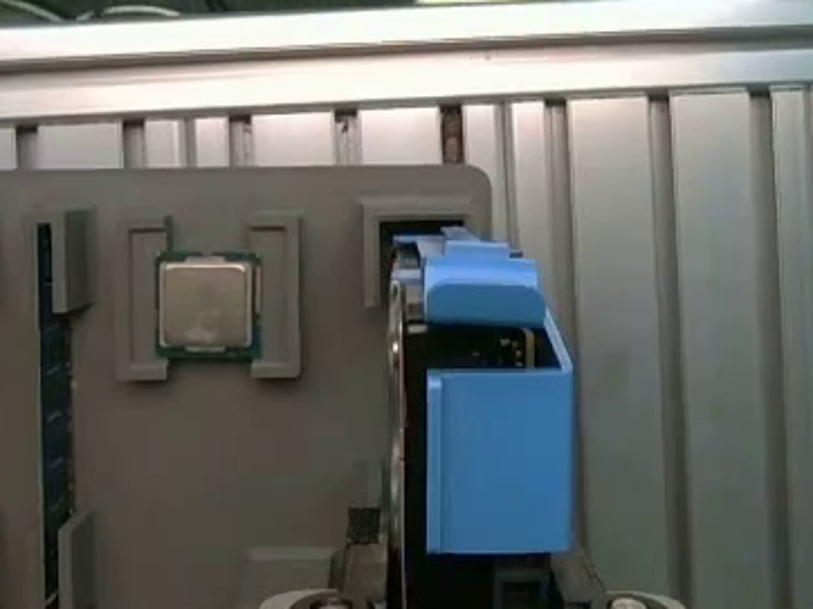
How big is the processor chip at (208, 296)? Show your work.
Real size: about 3.6 cm
Endpoints: (208, 255), (208, 356)
Apparent size = 356 - 255 = 101 px
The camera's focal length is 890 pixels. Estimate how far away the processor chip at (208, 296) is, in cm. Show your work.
Depth = focal length * real size / apparent size = 890 * 3.6 / 101 = 31.7 cm
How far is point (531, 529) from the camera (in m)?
0.110
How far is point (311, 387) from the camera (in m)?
0.326
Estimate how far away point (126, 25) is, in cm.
33.1
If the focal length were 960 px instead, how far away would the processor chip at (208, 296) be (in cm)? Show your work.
Depth = focal length * real size / apparent size = 960 * 3.6 / 101 = 34.2 cm
